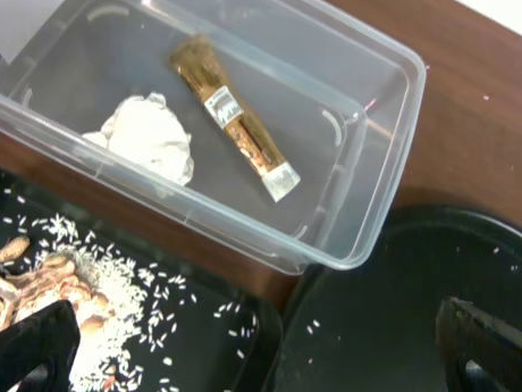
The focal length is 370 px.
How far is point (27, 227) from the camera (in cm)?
29.2
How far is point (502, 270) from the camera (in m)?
0.366
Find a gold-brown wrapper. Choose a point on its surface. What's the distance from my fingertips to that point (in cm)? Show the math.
Where the fingertips would meet: pixel (255, 319), depth ≈ 9.5 cm
Gold-brown wrapper: pixel (194, 60), depth ≈ 33.8 cm
Forward = object depth - fingertip depth = 33.8 - 9.5 = 24.3 cm
Right of the fingertips ≈ -5.9 cm
Down from the fingertips ≈ -15.1 cm
Straight-line distance = √(forward² + right² + down²) = √(24.3² + (-5.9)² + (-15.1)²) = 29.2 cm
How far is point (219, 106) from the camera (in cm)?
32.4
